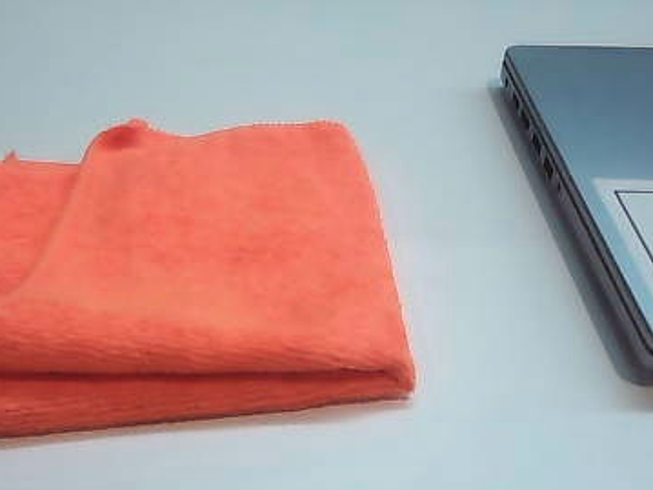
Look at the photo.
> How far from the spot at (0, 372) is the orange rag at (170, 283)? [cm] Answer in a sentence.
A straight line from the orange rag at (170, 283) to the spot at (0, 372) would be 6.5 centimeters long.
> Range to the spot at (355, 252)? [cm] Answer in a sentence.
The distance from the camera to the spot at (355, 252) comes out to 31.6 centimeters.
> Need the camera-distance difference: the orange rag at (170, 283) minus the spot at (28, 430). [cm] Answer in a sentence.
In this image, the orange rag at (170, 283) is behind the spot at (28, 430) by roughly 4.1 centimeters.
> Find the depth of the spot at (0, 372). [cm] Answer in a sentence.
Looking through the camera, the spot at (0, 372) is about 25.2 centimeters away.
> how far behind the spot at (595, 368), depth-wise, is the spot at (410, 199)? [cm] Answer in a sentence.
With the spot at (595, 368) set to zero depth, the spot at (410, 199) sits at 7.5 centimeters.
> Which has the lower depth value, the spot at (448, 234) or the spot at (153, 84)? Answer in a sentence.
Of the spot at (448, 234) and the spot at (153, 84), nearest the camera position is the spot at (448, 234).
